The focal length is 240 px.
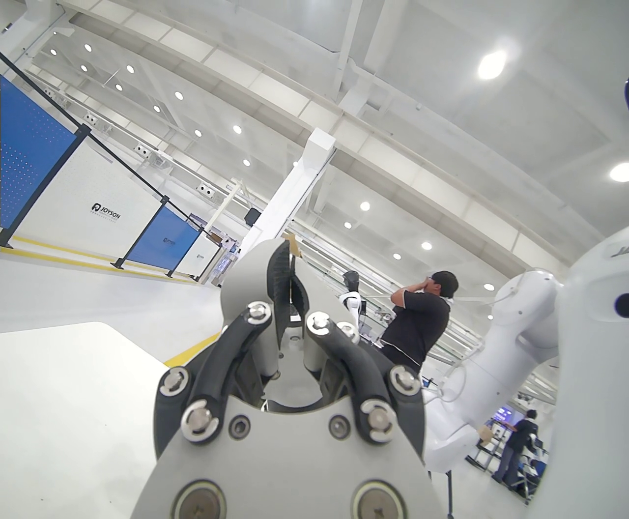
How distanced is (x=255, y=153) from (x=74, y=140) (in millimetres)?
5377

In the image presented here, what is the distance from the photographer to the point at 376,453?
6.3cm

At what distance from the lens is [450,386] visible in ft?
1.642

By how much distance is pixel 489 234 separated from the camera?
4707mm

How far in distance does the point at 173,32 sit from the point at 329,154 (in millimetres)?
4896

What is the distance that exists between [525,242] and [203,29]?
8.833 meters

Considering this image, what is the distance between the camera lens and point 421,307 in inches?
60.06

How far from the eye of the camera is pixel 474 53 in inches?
125.87

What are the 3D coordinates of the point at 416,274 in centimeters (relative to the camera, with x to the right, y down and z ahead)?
(351.0, 36.6, 685.8)

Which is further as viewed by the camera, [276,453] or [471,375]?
[471,375]

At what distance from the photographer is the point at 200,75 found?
209.06 inches

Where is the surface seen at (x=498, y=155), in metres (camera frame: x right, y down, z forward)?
(3.889, -2.076, 4.327)

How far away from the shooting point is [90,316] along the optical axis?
1.736 meters

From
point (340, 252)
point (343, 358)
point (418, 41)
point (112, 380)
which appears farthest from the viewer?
point (340, 252)

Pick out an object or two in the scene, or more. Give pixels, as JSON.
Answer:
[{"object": "key", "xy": [293, 245]}]

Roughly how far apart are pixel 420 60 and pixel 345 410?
17.697ft

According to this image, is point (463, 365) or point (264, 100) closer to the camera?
point (463, 365)

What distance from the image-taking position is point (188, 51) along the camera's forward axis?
5070mm
